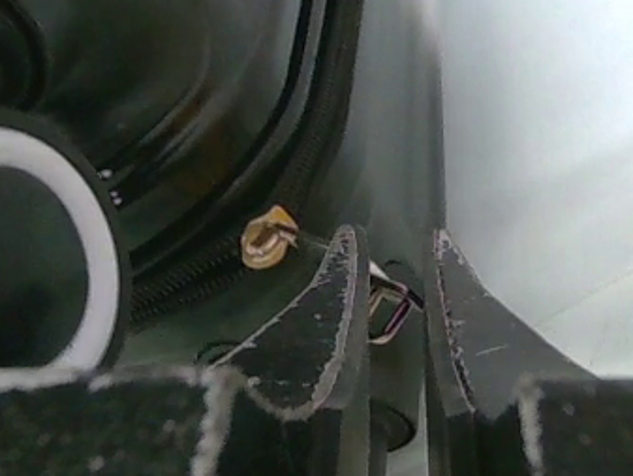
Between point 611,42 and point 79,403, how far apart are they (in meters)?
0.365

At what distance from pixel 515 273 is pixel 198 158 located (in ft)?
0.510

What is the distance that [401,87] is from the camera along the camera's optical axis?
0.287 meters

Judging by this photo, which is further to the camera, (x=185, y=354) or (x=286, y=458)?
(x=185, y=354)

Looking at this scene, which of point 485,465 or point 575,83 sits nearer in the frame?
point 485,465

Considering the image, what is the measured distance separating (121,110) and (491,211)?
0.189 metres

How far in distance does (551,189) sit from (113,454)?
0.296 meters

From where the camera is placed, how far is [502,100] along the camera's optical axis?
361 millimetres

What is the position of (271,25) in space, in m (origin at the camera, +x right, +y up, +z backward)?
(-0.013, 0.060, -0.207)

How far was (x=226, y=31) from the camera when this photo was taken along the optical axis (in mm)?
186

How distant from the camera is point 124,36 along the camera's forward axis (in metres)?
0.168

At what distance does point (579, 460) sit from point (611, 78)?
0.335 meters

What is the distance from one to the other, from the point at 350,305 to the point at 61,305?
61 millimetres

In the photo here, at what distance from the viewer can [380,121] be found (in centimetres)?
24.8

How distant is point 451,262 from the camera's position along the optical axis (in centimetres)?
12.0

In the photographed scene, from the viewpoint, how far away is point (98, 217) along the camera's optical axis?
14.7cm

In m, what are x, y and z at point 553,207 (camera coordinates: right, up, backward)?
(0.100, 0.012, -0.302)

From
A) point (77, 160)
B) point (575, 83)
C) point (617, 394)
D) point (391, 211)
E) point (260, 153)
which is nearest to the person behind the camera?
point (617, 394)

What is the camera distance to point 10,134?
0.133 metres

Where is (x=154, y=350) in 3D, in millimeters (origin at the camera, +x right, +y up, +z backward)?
(-41, -29, -201)

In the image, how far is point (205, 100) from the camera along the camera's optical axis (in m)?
0.182

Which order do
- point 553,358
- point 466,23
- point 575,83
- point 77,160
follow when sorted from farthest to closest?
point 466,23
point 575,83
point 77,160
point 553,358
